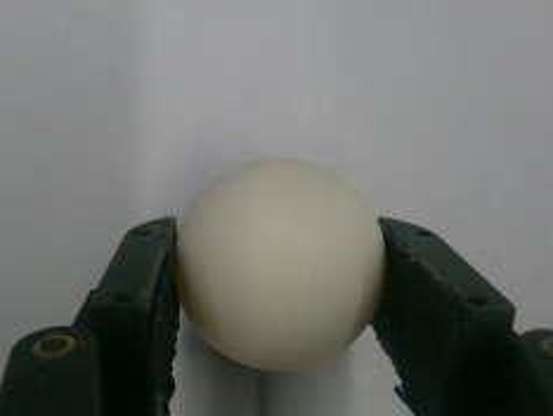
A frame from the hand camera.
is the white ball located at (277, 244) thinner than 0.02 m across Nope.
